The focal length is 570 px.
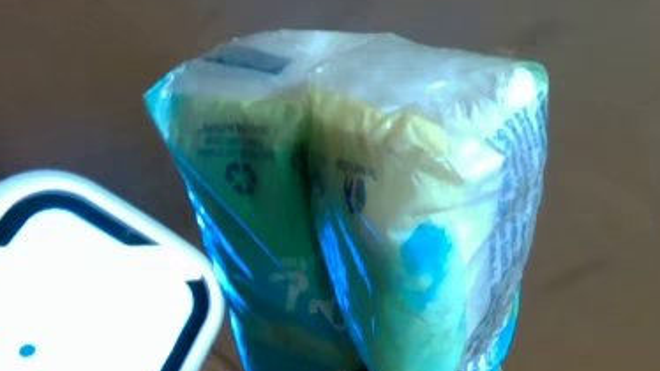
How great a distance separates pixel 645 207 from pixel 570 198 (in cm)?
2.7

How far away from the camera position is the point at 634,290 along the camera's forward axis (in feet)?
0.717

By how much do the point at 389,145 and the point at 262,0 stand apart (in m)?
0.150

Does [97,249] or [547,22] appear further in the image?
[97,249]

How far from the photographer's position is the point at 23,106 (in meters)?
0.272

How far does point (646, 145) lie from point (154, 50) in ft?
0.611

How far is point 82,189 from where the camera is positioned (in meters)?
0.199

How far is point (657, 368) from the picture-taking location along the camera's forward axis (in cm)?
23.7

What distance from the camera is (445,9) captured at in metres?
0.184

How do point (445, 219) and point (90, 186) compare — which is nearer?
point (445, 219)

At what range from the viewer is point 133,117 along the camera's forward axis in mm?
254

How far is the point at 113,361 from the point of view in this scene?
193mm

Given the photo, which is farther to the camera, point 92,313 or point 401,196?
point 92,313

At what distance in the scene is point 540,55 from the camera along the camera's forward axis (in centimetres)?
18.1

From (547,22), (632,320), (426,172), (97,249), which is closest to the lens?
(426,172)

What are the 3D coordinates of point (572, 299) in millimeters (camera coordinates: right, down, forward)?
(103, 49, 231)

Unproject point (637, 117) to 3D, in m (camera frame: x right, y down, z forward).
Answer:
(0.104, -0.023, 0.180)

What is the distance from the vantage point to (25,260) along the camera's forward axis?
186 mm

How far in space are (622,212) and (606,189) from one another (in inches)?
0.49

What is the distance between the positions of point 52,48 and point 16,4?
0.77 inches

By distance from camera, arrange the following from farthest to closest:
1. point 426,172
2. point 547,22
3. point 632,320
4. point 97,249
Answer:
point 632,320 → point 97,249 → point 547,22 → point 426,172

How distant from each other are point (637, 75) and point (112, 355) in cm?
19.1

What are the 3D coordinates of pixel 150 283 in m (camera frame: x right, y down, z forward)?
(-0.060, 0.033, 0.205)
